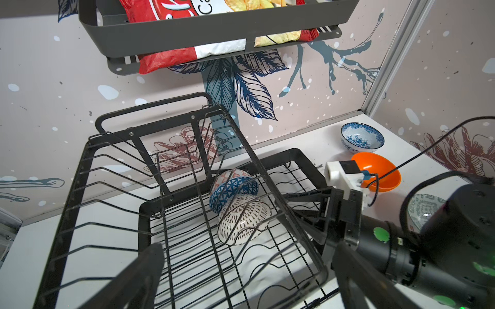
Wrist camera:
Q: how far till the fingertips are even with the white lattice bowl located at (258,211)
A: I'd say 19.0 cm.
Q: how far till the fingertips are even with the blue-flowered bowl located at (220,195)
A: I'd say 21.0 cm.
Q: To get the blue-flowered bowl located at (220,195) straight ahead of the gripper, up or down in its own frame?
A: Go down.
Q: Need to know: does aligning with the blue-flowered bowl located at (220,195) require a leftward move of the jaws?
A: Yes
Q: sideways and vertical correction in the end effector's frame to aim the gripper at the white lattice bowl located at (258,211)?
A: The gripper should go 2.4 cm right and 16.4 cm down.
